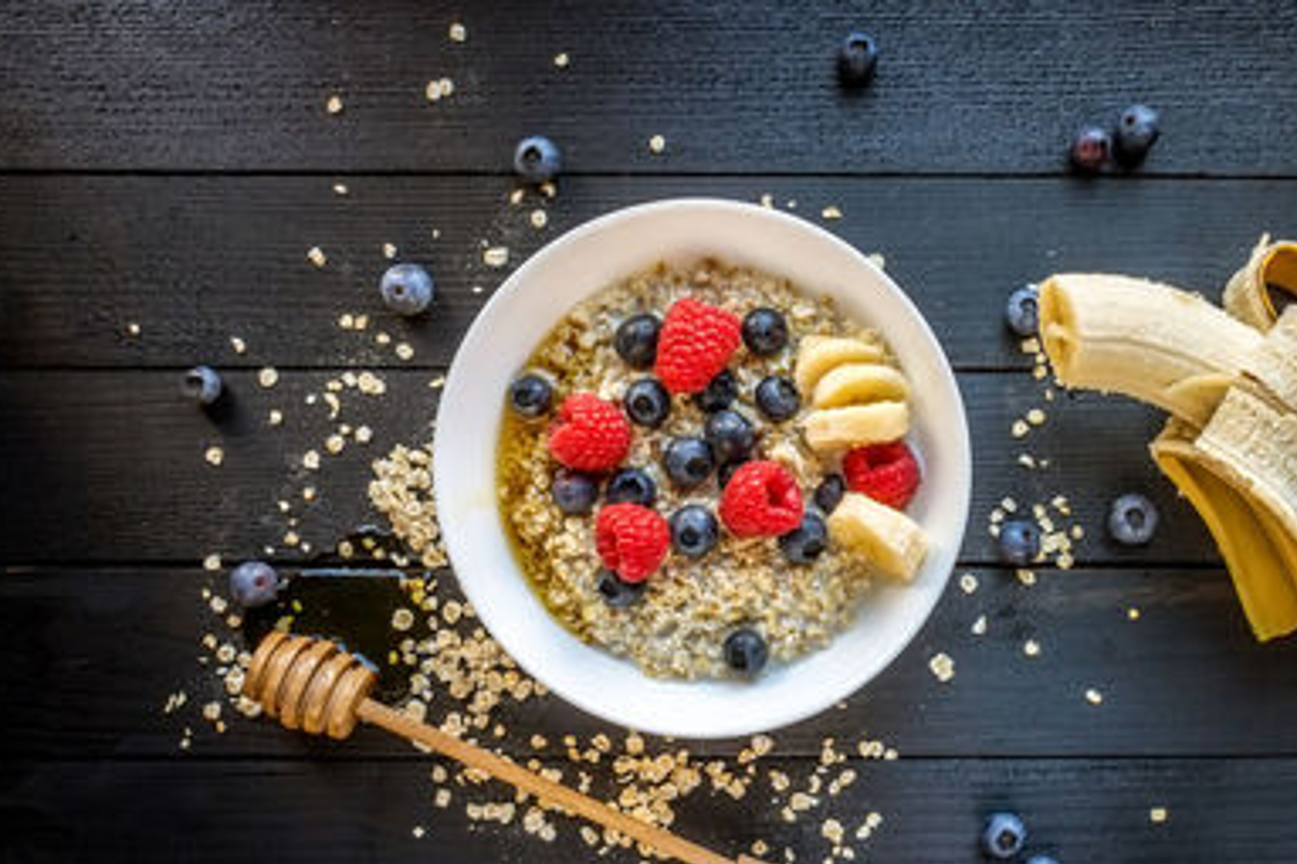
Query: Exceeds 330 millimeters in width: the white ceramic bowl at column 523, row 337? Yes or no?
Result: No.
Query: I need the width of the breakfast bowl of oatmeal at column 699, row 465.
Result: Width-wise, the breakfast bowl of oatmeal at column 699, row 465 comes in at 150 millimeters.
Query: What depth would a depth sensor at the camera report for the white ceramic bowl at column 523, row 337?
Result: The camera is separated from the white ceramic bowl at column 523, row 337 by 514 millimeters.
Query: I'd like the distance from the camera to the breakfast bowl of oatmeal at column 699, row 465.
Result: The breakfast bowl of oatmeal at column 699, row 465 has a depth from the camera of 507 millimeters.
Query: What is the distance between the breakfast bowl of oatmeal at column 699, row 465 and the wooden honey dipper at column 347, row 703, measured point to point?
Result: From the breakfast bowl of oatmeal at column 699, row 465 to the wooden honey dipper at column 347, row 703 it is 128 millimeters.
